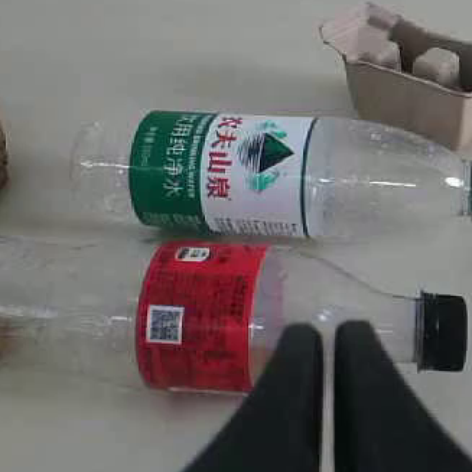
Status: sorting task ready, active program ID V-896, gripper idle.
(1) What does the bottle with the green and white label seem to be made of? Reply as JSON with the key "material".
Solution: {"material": "clear plastic"}
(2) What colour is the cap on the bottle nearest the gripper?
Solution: Black
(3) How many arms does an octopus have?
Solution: Eight arms
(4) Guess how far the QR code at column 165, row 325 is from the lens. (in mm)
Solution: 280
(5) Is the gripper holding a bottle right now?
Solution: No, it isn't.
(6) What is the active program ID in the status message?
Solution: The active program ID is V-896.
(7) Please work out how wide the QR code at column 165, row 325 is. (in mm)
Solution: 15
